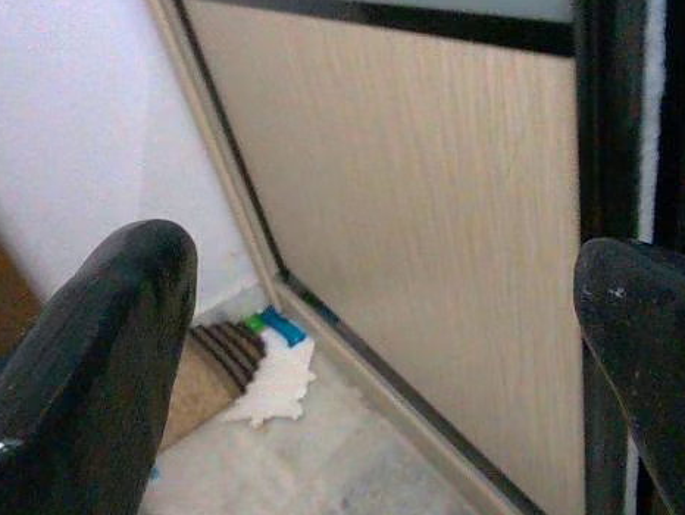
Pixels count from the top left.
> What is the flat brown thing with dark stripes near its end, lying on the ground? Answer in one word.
Rug
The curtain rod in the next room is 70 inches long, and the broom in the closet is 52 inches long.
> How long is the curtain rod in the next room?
The curtain rod in the next room is 70 inches long.
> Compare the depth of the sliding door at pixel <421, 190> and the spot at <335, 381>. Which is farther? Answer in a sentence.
Of the sliding door at pixel <421, 190> and the spot at <335, 381>, the camera is farther from the spot at <335, 381>.
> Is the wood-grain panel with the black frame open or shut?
It looks shut.
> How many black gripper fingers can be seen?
Two fingers
